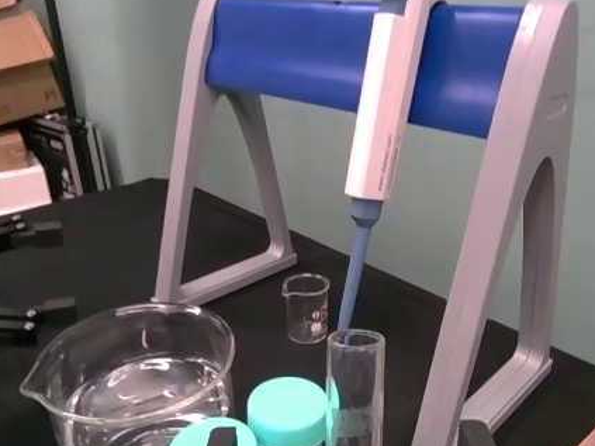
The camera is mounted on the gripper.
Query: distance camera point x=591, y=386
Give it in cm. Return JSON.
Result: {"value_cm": 41.0}
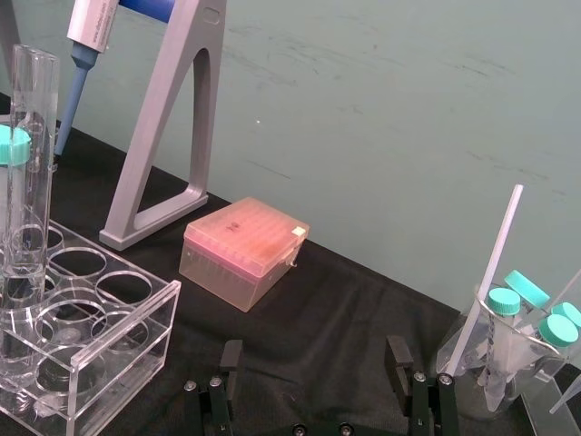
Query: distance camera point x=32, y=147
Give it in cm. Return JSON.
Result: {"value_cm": 17.0}
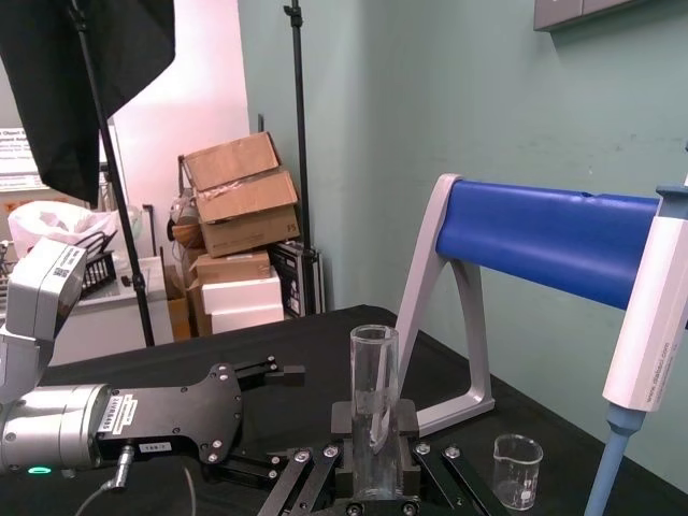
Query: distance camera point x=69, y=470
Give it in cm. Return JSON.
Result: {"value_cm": 29.1}
